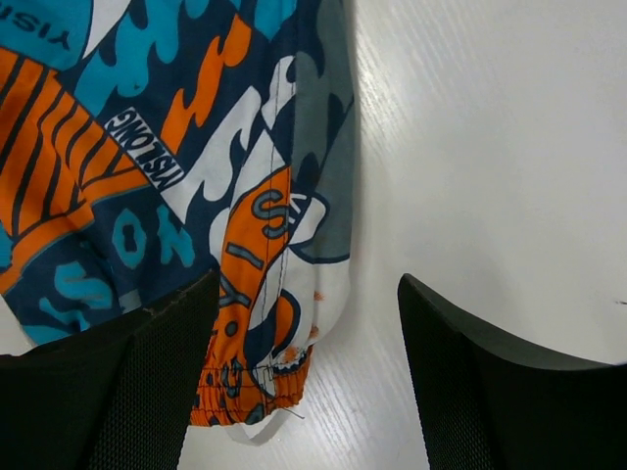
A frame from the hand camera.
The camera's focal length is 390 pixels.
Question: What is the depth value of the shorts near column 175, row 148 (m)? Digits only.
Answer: 0.207

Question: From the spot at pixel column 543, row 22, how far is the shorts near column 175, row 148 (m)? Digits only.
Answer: 0.195

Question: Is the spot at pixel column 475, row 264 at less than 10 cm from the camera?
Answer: No.

